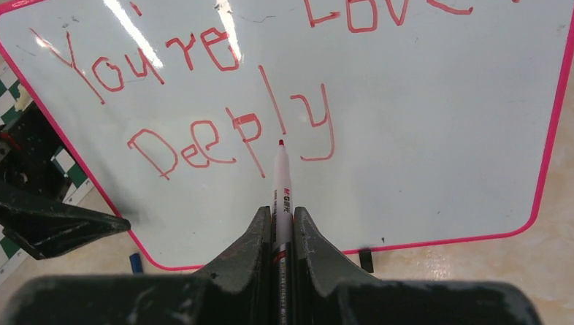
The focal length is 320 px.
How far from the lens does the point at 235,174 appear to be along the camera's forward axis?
29.6 centimetres

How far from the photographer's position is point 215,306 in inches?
1.31

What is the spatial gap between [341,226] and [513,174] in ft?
0.530

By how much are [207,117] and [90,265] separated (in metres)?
0.327

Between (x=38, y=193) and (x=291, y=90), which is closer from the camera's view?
(x=291, y=90)

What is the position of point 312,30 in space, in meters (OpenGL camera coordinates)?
(0.018, 0.092, -0.220)

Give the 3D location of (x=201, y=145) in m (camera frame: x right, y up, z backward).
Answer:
(-0.076, 0.015, -0.282)

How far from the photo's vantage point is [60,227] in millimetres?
291

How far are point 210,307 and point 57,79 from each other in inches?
12.04

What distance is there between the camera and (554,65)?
0.217m

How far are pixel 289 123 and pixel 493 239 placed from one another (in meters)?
0.247

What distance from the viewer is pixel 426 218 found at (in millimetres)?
306

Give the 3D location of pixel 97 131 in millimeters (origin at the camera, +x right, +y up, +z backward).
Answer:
(-170, 28, -287)

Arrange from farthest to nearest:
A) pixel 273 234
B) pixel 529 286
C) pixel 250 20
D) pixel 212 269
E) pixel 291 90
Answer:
pixel 529 286, pixel 291 90, pixel 250 20, pixel 273 234, pixel 212 269

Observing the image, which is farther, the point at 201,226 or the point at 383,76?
the point at 201,226

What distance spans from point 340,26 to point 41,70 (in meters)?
0.242

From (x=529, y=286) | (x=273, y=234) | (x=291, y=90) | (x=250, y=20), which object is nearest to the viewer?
(x=273, y=234)

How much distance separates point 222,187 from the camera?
307 millimetres

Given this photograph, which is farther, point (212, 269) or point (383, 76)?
point (383, 76)

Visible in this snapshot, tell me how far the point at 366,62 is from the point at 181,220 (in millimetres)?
242

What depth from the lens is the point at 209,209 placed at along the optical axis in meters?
0.324

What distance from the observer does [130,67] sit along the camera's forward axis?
9.84 inches

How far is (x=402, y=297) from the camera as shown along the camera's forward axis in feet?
0.103
